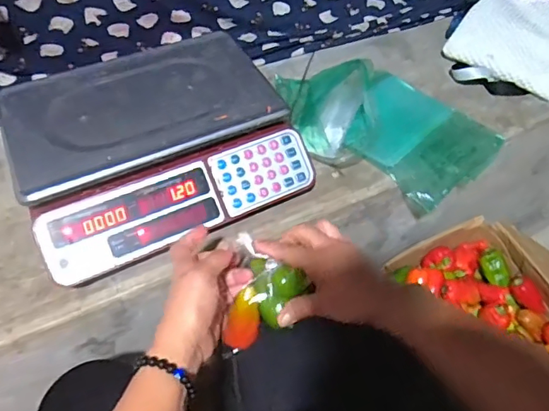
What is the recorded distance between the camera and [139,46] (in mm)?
834

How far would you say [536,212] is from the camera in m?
1.104

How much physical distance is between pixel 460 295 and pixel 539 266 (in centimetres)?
13.5

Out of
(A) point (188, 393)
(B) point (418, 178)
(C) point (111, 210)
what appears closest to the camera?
(A) point (188, 393)

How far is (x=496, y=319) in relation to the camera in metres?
0.786

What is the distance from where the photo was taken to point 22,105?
0.673 m

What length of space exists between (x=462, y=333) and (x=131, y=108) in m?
0.534

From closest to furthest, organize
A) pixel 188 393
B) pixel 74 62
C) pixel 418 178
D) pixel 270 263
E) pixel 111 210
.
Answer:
pixel 188 393
pixel 270 263
pixel 111 210
pixel 418 178
pixel 74 62

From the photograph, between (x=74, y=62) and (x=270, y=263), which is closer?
(x=270, y=263)

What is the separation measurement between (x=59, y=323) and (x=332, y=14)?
2.341 feet

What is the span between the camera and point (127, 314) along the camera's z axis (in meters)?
0.636

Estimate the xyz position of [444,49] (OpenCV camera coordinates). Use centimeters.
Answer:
(32.5, -29.8, 90.6)

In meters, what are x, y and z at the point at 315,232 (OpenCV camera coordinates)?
(0.041, 0.026, 0.490)

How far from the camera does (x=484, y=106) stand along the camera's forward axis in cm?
80.9

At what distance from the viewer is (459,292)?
2.605 ft

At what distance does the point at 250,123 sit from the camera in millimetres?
654

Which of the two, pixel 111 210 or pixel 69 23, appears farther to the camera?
pixel 69 23

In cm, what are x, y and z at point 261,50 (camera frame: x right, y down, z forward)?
(-2.4, -28.9, 90.5)

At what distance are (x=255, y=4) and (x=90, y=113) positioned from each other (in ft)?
1.222

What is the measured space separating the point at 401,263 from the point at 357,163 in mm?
197

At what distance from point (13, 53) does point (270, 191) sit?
446 mm

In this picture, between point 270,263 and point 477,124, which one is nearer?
point 270,263

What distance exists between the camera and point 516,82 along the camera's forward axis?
2.734 ft
